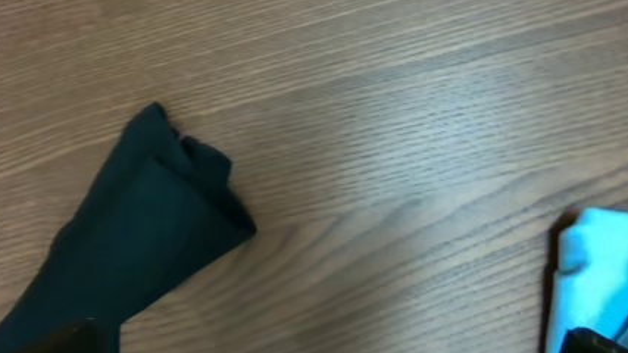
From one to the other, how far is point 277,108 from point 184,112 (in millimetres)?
66

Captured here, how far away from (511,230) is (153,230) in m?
0.230

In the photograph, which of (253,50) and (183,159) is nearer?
(183,159)

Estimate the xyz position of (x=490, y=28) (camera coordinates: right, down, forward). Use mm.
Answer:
(120, -100, 318)

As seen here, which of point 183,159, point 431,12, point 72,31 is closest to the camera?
point 183,159

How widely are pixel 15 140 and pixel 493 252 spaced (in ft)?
1.134

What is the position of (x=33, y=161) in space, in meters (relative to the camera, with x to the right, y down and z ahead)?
(-0.201, -0.011, 0.349)

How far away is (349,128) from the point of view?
0.327 meters

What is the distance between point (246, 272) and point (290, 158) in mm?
85

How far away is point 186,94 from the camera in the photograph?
338 millimetres

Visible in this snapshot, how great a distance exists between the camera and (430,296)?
32.0cm

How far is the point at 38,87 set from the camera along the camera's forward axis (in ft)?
1.146

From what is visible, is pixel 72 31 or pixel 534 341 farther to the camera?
pixel 72 31

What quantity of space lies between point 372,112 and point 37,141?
0.788 ft

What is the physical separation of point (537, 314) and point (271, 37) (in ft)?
0.856

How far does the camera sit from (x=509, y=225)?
1.033ft

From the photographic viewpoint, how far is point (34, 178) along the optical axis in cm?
34.8

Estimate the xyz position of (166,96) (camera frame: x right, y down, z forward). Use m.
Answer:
(-0.103, -0.056, 0.340)

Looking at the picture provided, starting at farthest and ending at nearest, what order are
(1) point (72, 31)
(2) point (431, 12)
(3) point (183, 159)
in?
(1) point (72, 31)
(2) point (431, 12)
(3) point (183, 159)

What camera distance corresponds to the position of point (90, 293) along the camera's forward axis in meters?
0.303

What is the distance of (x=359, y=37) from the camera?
1.073 ft

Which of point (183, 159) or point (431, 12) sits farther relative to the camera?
point (431, 12)

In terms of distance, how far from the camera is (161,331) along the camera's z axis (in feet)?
1.107
